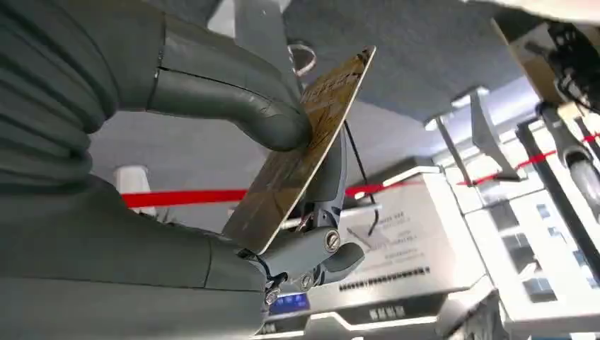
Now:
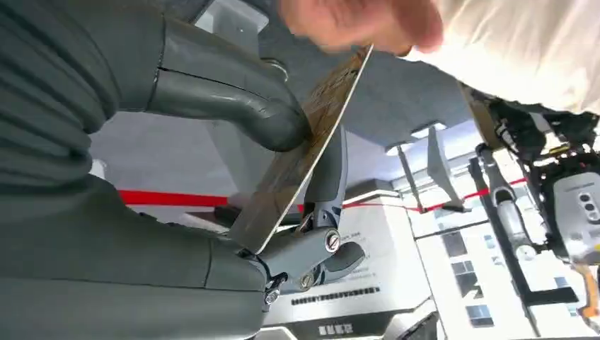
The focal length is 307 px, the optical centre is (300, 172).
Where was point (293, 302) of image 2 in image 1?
[340, 287]
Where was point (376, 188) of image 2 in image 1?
[416, 165]
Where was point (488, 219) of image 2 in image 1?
[545, 187]
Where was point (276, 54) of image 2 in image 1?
[301, 34]
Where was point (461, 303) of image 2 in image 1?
[518, 278]
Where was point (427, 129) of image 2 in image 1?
[468, 97]
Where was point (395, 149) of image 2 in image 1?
[434, 121]
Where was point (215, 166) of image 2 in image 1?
[250, 159]
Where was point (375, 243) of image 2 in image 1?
[420, 222]
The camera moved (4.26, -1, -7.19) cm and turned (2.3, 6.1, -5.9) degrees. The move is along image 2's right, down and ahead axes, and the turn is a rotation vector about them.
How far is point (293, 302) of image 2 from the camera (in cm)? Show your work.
Same point in image 1: (340, 287)
Lens distortion: small
Corrected for the turn = (340, 287) rotated by (-2.3, -6.1, 5.9) degrees = (295, 302)
Shift in x = 295 - 293 = 2 px, too small to triangulate
Depth ≈ 554.0 cm
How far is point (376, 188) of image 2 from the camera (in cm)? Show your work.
Same point in image 1: (416, 165)
Lens distortion: small
Corrected for the turn = (416, 165) rotated by (-2.3, -6.1, 5.9) degrees = (380, 187)
Shift in x = 380 - 376 = 4 px, too small to triangulate
Depth ≈ 531.7 cm
